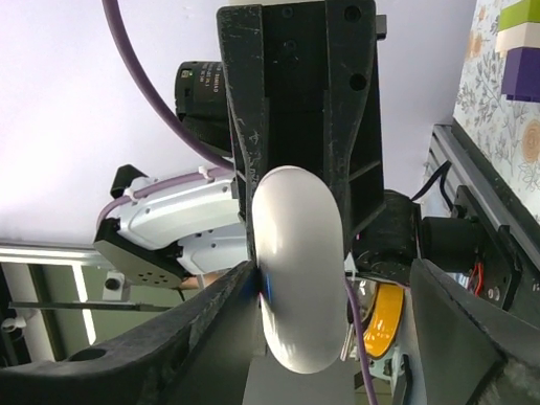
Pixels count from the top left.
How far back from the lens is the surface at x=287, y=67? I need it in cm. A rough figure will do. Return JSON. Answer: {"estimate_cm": 22}
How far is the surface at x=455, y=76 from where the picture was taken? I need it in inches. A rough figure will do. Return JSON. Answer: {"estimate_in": 27}
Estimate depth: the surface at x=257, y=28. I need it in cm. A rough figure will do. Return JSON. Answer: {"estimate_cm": 21}
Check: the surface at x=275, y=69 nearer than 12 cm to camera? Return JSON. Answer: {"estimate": false}
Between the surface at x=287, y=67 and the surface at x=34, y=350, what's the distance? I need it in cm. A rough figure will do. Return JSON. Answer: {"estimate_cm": 341}
